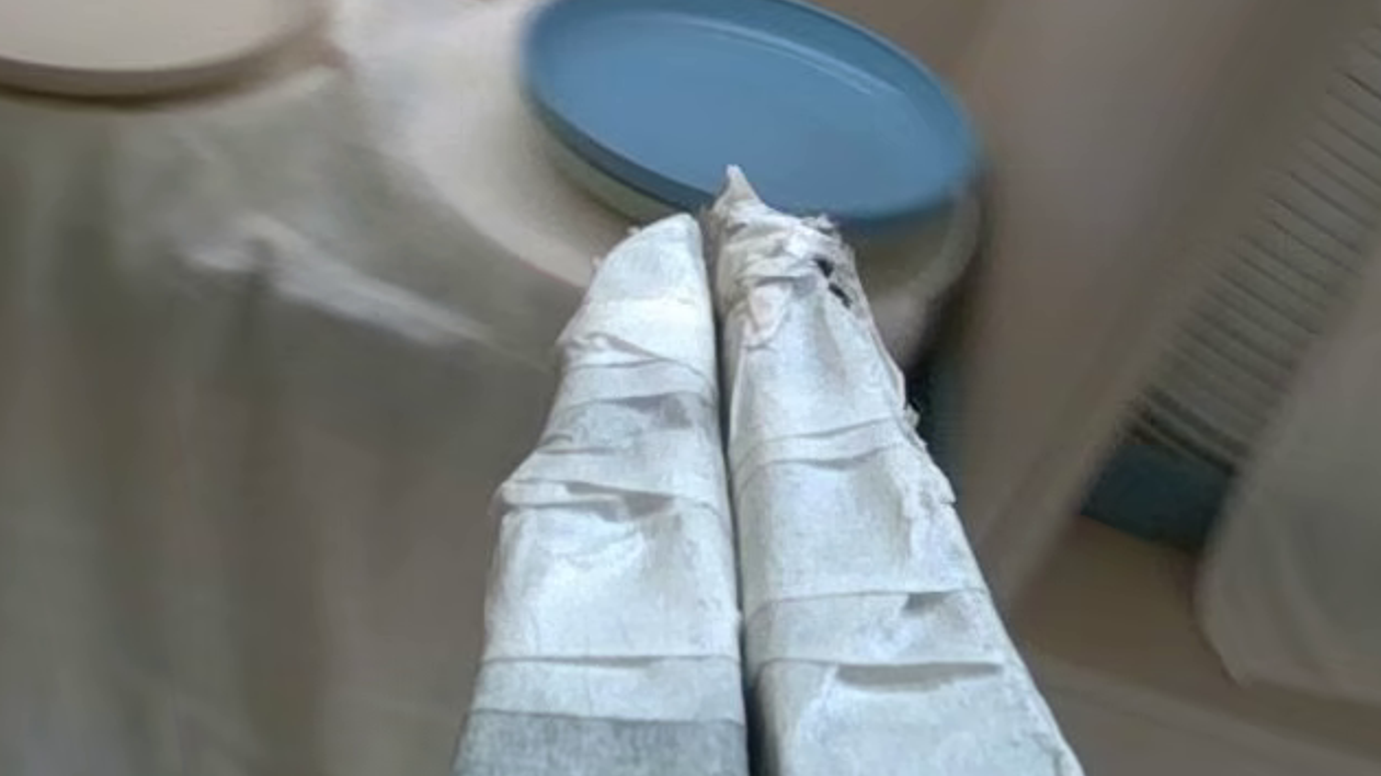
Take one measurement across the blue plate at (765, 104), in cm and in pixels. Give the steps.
Real size ≈ 19.1 cm
Edge pixels: (525, 65), (973, 139)
Size in the image = √((973 − 525)² + (139 − 65)²) = 454 px
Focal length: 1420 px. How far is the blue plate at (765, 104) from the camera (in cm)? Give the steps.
Distance from the camera = focal length × real size / size in the image = 1420 × 19.1 / 454 = 59.7 cm
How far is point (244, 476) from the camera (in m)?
0.540
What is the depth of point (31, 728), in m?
0.584
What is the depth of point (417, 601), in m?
0.554
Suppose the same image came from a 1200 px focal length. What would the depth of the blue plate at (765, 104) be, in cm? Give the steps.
Distance from the camera = focal length × real size / size in the image = 1200 × 19.1 / 454 = 50.5 cm
